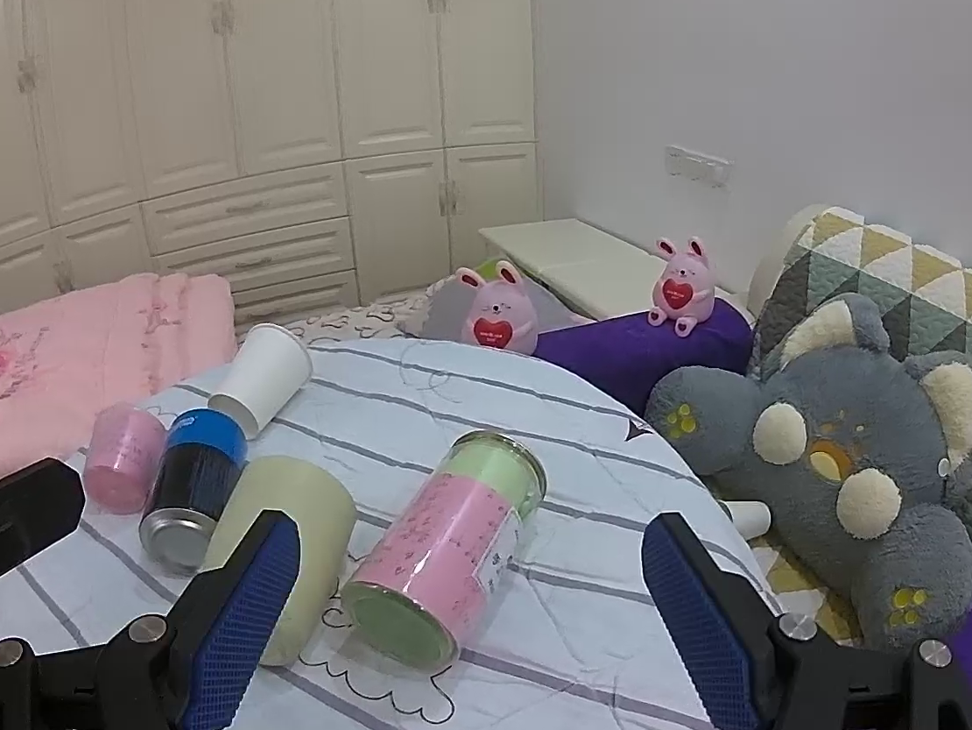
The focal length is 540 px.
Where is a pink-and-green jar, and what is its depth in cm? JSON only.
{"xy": [447, 547], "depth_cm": 25.5}
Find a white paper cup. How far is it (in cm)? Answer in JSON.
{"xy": [261, 376], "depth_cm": 43.0}
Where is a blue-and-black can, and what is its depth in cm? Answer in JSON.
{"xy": [193, 485], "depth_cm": 30.4}
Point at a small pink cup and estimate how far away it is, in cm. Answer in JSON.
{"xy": [125, 457], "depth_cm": 34.3}
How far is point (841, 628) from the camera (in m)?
0.543
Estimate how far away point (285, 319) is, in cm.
204.4
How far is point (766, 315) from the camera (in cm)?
87.6
